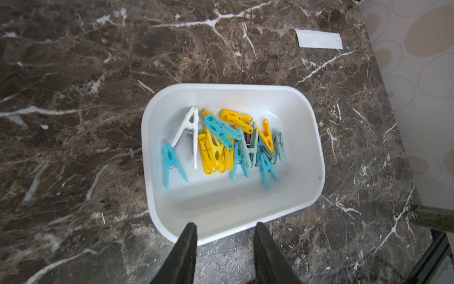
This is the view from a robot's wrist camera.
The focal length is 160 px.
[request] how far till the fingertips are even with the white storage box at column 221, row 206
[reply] About 4.2in.
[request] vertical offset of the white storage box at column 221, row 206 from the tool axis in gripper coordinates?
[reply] 3.8in down.
